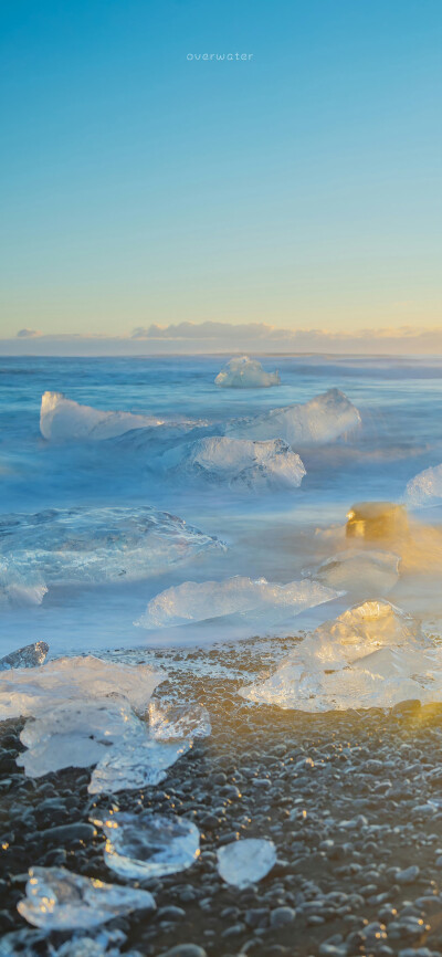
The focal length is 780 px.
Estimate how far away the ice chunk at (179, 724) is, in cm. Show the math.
Opposite edges: (148, 721), (210, 721)
Physical size: about 21.1 cm
Size in the image = 210 - 148 = 62 px
Distance = focal length * physical size / size in the image = 780 * 21.1 / 62 = 265.5 cm
